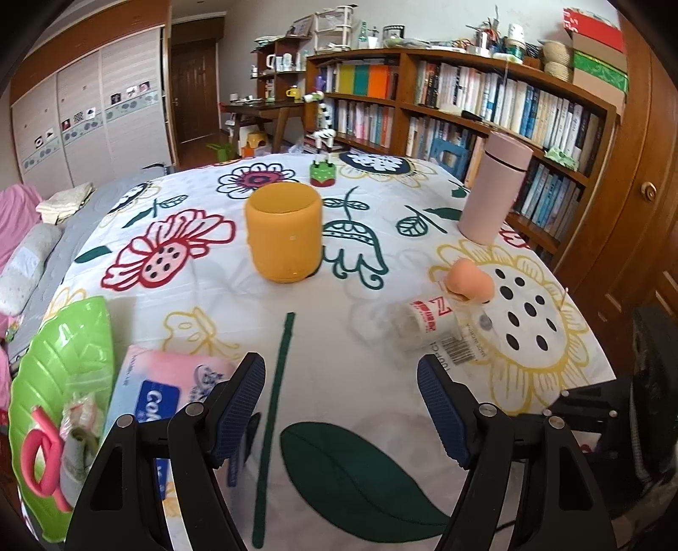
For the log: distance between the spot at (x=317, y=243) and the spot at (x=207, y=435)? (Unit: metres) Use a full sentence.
The distance from the spot at (x=317, y=243) to the spot at (x=207, y=435) is 0.199 meters.

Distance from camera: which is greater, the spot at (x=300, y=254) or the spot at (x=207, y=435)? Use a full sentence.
Of the spot at (x=300, y=254) and the spot at (x=207, y=435), the one with the larger depth is the spot at (x=300, y=254).

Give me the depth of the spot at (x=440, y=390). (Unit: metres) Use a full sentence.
The depth at the spot at (x=440, y=390) is 0.089 meters.

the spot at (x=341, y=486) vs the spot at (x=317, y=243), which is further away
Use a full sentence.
Of the spot at (x=341, y=486) and the spot at (x=317, y=243), the more distant from the viewpoint is the spot at (x=317, y=243).

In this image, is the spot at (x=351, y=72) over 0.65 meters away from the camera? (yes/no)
yes

